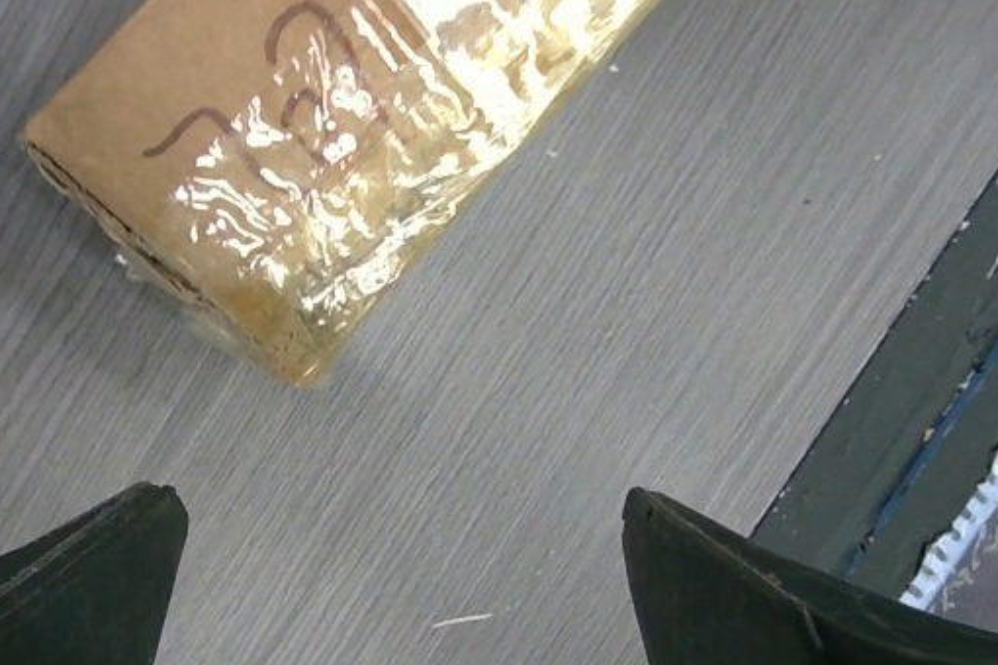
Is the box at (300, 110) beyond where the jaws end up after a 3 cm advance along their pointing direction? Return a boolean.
True
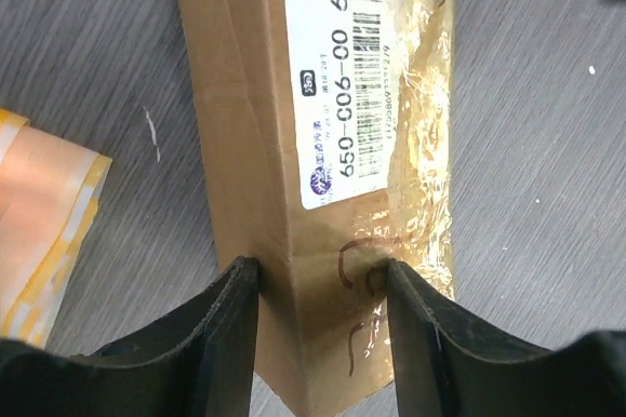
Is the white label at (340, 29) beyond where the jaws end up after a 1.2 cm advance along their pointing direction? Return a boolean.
True
